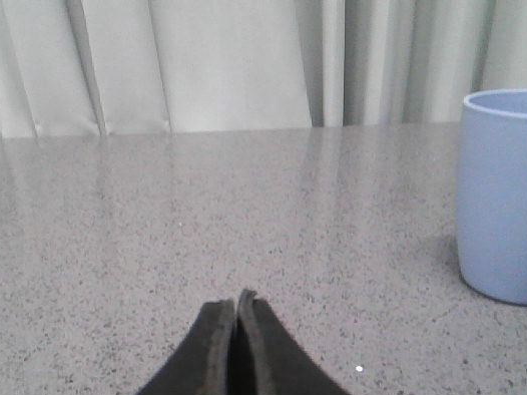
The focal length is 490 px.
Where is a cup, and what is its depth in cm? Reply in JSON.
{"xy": [506, 164], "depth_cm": 23.9}
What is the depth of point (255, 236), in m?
0.364
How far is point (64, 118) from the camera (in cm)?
65.4
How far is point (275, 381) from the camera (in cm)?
7.5
